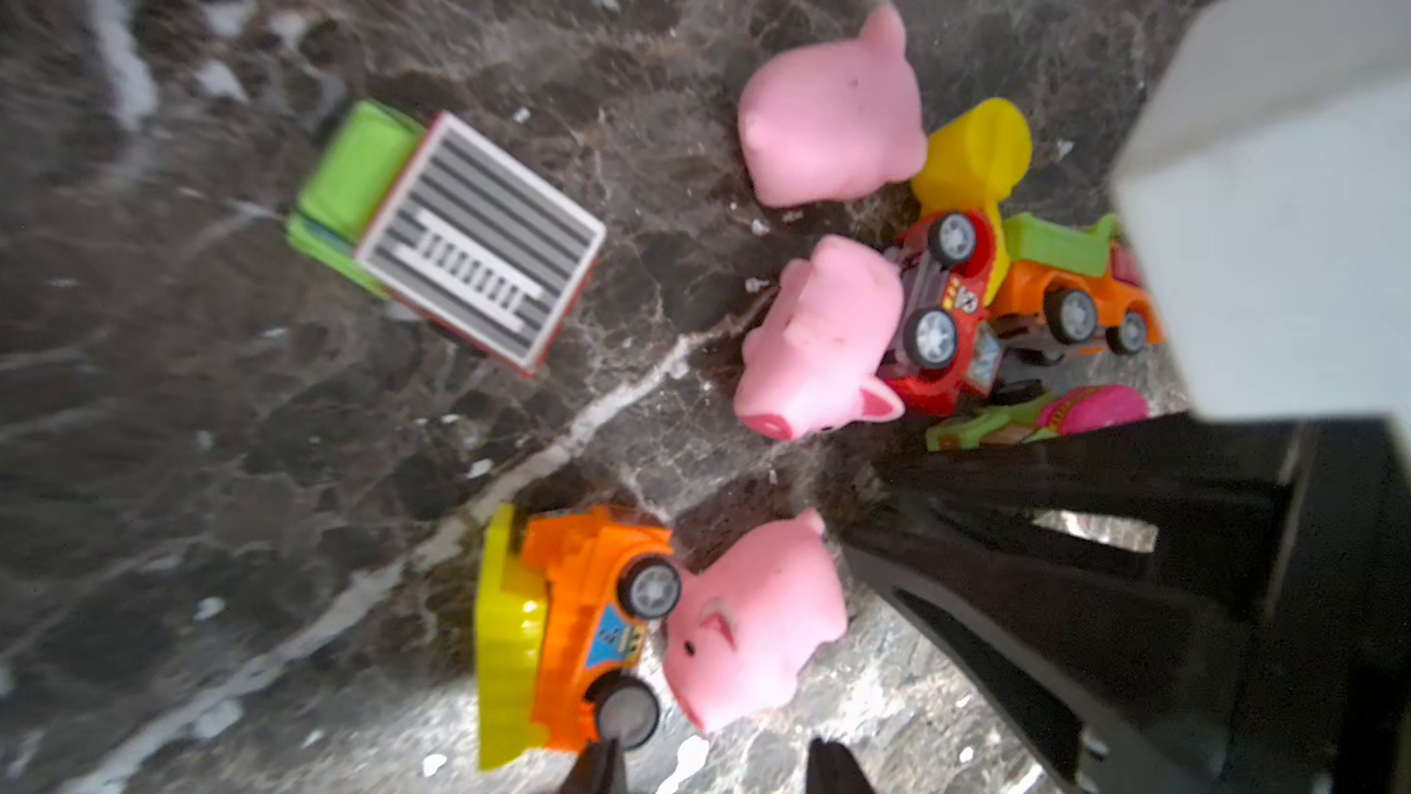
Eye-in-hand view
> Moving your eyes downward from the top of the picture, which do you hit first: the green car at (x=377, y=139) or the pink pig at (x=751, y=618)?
the green car
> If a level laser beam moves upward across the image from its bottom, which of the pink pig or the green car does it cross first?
the pink pig
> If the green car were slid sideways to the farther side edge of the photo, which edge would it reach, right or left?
right
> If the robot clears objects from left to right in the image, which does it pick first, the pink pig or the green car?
the green car
